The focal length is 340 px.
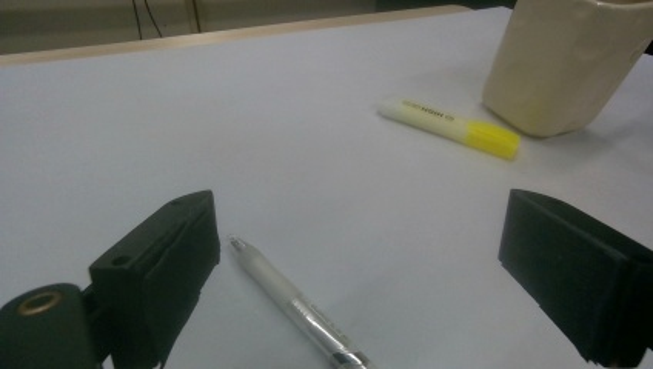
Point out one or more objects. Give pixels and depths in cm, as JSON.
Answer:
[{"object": "pen", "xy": [298, 308], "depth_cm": 16.2}, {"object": "yellow highlighter", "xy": [448, 126], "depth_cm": 27.7}]

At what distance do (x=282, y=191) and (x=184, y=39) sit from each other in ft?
1.181

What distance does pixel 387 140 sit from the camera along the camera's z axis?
27.6 centimetres

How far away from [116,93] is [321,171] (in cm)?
21.1

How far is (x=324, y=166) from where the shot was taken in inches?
9.70

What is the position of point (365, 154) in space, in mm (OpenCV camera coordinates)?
(30, -23, 260)

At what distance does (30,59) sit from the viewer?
1.264 feet

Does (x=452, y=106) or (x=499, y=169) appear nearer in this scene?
(x=499, y=169)

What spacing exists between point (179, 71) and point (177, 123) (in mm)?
99

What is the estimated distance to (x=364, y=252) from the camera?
193 millimetres

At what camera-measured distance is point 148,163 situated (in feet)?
0.771

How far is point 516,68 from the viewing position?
27.6 centimetres

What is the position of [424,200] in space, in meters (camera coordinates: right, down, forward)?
(0.066, 0.011, 0.228)

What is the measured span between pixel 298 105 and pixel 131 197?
0.159 m

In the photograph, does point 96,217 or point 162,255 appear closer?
point 162,255

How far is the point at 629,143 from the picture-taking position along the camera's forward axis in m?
0.299

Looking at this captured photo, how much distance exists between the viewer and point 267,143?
26.1 cm

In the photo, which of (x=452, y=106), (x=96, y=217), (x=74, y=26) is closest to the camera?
(x=96, y=217)
